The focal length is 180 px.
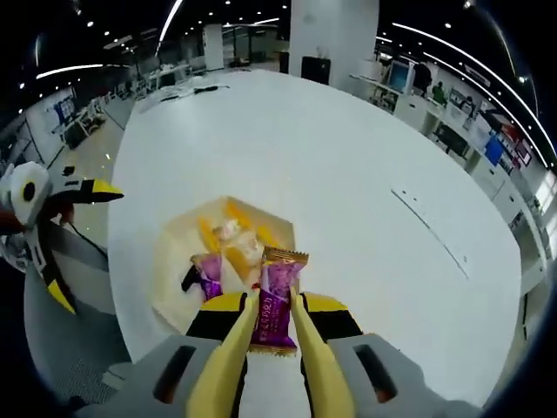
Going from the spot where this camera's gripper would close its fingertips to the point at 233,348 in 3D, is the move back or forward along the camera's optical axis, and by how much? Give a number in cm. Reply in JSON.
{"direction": "back", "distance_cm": 7.2}

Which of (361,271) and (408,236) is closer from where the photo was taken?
(361,271)

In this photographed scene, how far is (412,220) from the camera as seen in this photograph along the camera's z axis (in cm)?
30.2

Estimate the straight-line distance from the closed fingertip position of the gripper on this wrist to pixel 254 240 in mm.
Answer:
126

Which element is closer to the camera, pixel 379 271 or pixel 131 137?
pixel 379 271

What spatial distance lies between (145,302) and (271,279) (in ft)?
0.701

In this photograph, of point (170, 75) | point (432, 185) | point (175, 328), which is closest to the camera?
point (175, 328)

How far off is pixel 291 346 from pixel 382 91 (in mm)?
3700

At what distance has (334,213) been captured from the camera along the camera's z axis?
309 mm

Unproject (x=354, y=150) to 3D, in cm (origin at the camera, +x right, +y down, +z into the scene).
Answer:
(21.4, -17.0, 44.4)

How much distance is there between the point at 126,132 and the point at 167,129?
0.945 ft

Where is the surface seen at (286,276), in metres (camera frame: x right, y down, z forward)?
(0.009, 0.049, 0.135)

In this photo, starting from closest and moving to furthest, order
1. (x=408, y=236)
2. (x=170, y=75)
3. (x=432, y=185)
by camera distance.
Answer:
(x=408, y=236), (x=432, y=185), (x=170, y=75)

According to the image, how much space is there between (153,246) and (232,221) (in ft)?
0.485

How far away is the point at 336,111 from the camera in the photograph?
2.073 ft

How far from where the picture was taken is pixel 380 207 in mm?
321

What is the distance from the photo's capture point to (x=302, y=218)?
0.986 feet

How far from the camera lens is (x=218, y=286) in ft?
0.655

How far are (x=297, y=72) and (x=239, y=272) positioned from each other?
3246mm

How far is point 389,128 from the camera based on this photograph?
1.922ft

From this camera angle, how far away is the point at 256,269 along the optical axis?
228 millimetres

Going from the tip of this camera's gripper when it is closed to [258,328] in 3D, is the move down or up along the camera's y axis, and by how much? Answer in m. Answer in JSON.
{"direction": "down", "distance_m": 0.028}

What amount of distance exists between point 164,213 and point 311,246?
26.3cm

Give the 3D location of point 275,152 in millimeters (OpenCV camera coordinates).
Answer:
(1, -141, 415)

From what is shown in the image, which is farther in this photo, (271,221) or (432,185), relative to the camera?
(432,185)

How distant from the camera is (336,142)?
464 millimetres

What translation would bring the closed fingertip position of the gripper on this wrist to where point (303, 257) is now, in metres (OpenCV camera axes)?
(0.012, -0.018, 0.024)
